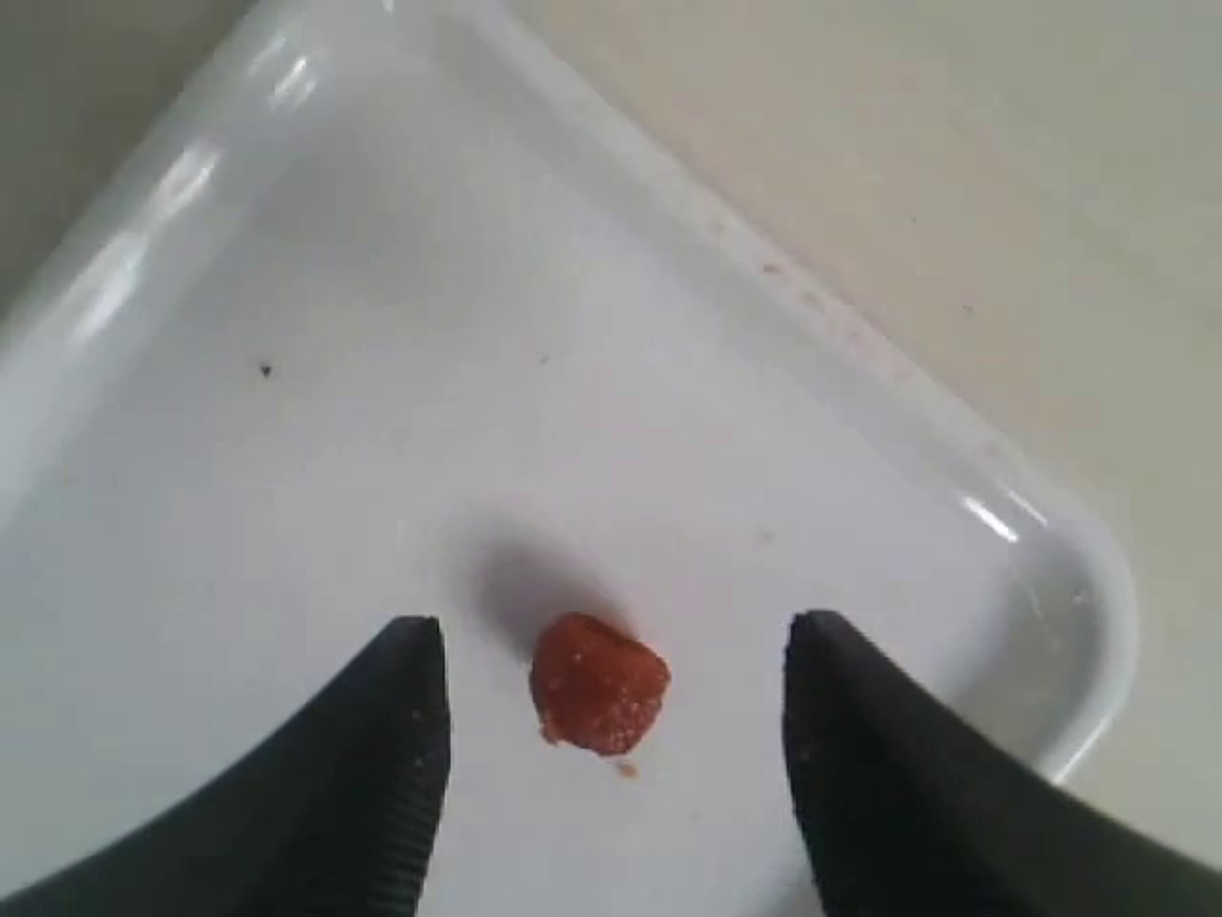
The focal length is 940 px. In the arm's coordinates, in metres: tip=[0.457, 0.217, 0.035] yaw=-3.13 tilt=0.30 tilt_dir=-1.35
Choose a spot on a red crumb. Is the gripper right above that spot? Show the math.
Red crumb: pixel (600, 682)
Where the gripper would land: (630, 580)
Offset right in the image ≈ -0.004 m
Offset up in the image ≈ -0.013 m
Image right, in the arm's axes = (cos(yaw), sin(yaw)) = (cos(-3.13), sin(-3.13)) = (-1.000, -0.012)
Image up, in the arm's axes = (-sin(yaw), cos(yaw)) = (0.012, -1.000)
Move = offset right * image right + offset up * image up = -0.004 * (-1.000, -0.012) + (-0.013) * (0.012, -1.000) = (0.004, 0.013) m
Target = tip + move = (0.457, 0.217) + (0.004, 0.013) = (0.461, 0.230) m
Distance to move = sqrt(0.004^2 + 0.013^2) = 0.014 m
Lined up (within 0.02 m)? 0.014 < 0.02, so yes
